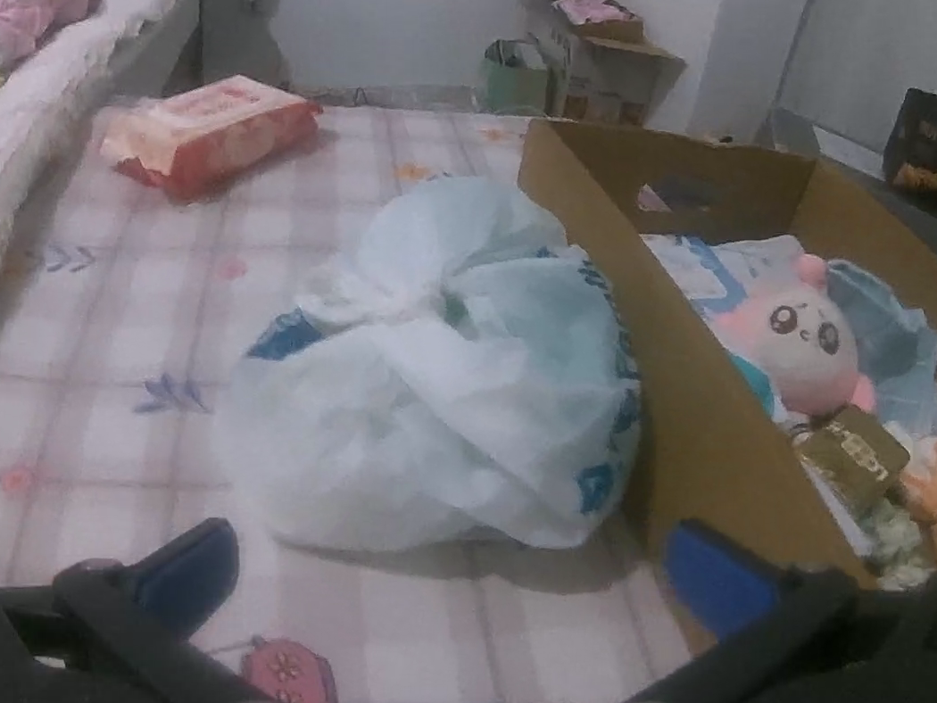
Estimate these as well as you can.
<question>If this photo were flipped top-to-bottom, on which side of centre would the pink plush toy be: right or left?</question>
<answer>Right</answer>
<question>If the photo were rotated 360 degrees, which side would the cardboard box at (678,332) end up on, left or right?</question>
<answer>Right</answer>
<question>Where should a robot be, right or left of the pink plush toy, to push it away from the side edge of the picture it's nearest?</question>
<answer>Right</answer>
